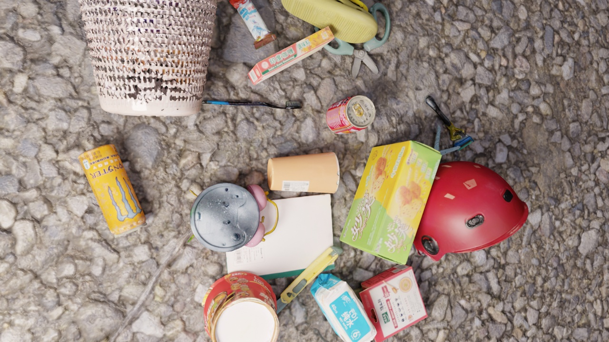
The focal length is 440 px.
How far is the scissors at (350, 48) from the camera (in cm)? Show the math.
Edges: (329, 53), (384, 5)
Real span across the line of sight ≈ 14.5 cm
Span in the image = √((384 − 329)² + (53 − 5)²) = 73 px
Distance from the camera = focal length × real span / span in the image = 440 × 14.5 / 73 = 87.4 cm
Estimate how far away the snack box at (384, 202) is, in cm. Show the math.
Edges: (412, 140), (372, 255)
Real span across the line of sight ≈ 22.6 cm
Span in the image = √((412 − 372)² + (255 − 140)²) = 122 px
Distance from the camera = focal length × real span / span in the image = 440 × 22.6 / 122 = 81.5 cm
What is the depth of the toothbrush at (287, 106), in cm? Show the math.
Edges: (202, 103), (301, 104)
Real span across the line of sight ≈ 18.4 cm
Span in the image = √((301 − 202)² + (104 − 103)²) = 99 px
Distance from the camera = focal length × real span / span in the image = 440 × 18.4 / 99 = 81.8 cm
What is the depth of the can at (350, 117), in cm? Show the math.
Edges: (326, 114), (375, 114)
Real span across the line of sight ≈ 9.4 cm
Span in the image = 375 − 326 = 49 px
Distance from the camera = focal length × real span / span in the image = 440 × 9.4 / 49 = 84.4 cm
